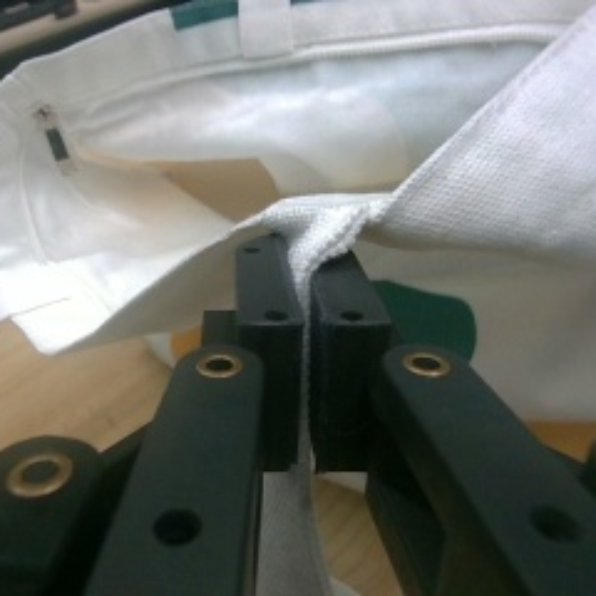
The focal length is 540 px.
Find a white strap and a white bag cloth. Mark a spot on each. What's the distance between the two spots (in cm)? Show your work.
White strap: at (266, 31), depth ≈ 21.8 cm
White bag cloth: at (517, 155), depth ≈ 11.2 cm
Gap in the image plane ≈ 9.3 cm
Depth gap = 21.8 - 11.2 = 10.6 cm
Straight-line distance = √(gap in the image plane² + depth gap²) = √(9.3² + 10.6²) = 14.1 cm
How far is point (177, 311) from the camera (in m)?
0.169
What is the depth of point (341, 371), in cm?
8.5
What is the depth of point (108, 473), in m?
0.063
